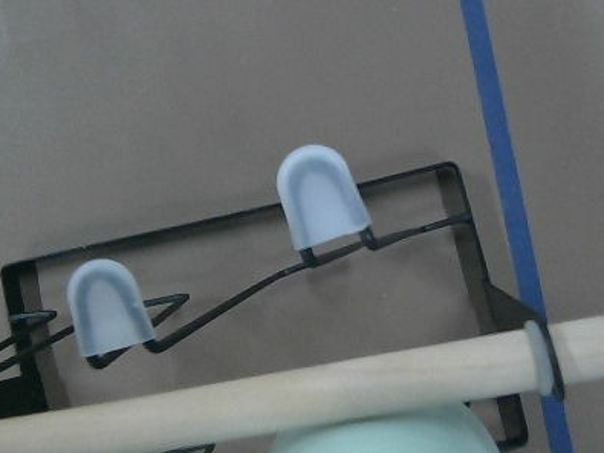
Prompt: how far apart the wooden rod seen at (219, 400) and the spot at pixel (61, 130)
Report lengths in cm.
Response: 24.2

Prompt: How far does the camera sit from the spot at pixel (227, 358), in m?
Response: 0.347

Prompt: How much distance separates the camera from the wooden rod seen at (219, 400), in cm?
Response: 16.5

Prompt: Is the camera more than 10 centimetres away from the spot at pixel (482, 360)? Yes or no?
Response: Yes.

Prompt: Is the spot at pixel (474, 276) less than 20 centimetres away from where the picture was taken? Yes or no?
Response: No.

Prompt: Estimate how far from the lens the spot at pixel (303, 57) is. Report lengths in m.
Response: 0.346

